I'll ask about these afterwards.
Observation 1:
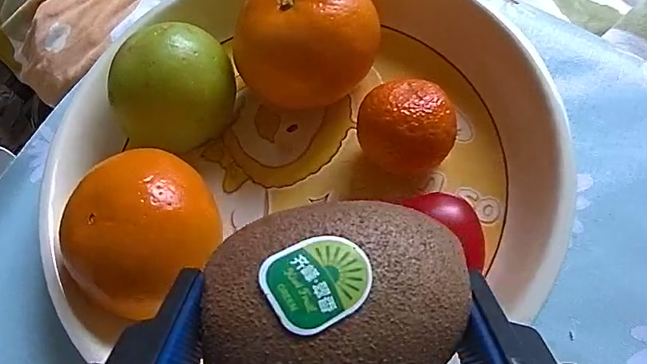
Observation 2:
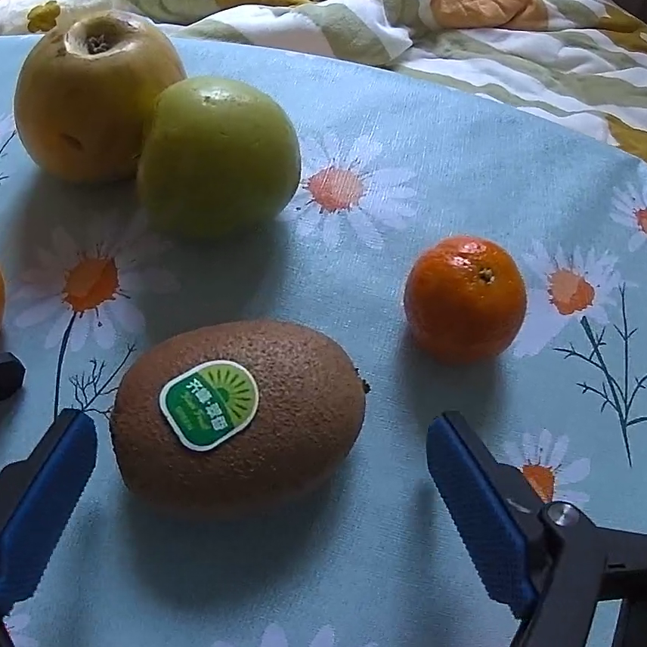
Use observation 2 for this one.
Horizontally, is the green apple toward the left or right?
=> left
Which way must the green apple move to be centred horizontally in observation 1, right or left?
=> right
